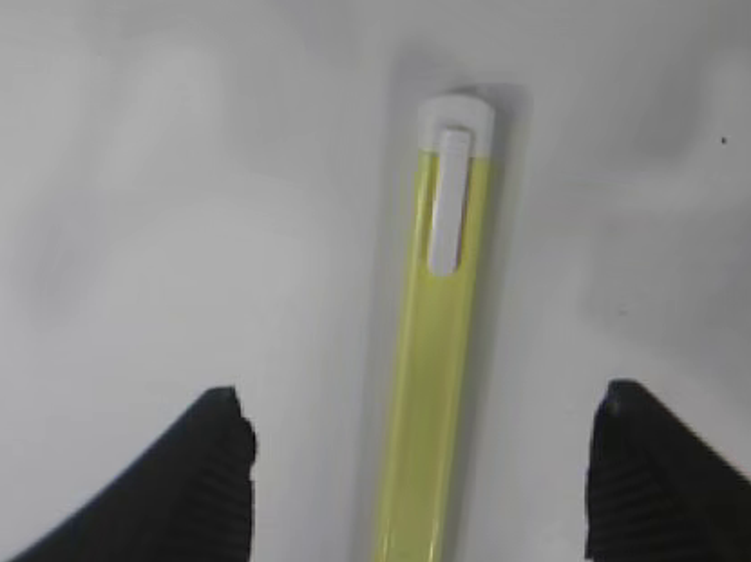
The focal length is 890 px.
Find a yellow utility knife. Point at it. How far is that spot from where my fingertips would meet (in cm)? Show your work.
Where the fingertips would meet: at (413, 410), depth: about 12.1 cm
Yellow utility knife: at (435, 403), depth: about 18.6 cm
Forward = object depth - fingertip depth = 18.6 - 12.1 = 6.5 cm
Right of the fingertips: about 0.4 cm
Down from the fingertips: about 1.2 cm
Total distance = sqrt(forward^2 + right^2 + down^2) = sqrt(6.5^2 + 0.4^2 + 1.2^2) = 6.6 cm
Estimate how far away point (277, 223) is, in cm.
19.3
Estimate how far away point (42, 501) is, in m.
0.204
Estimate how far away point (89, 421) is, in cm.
20.1
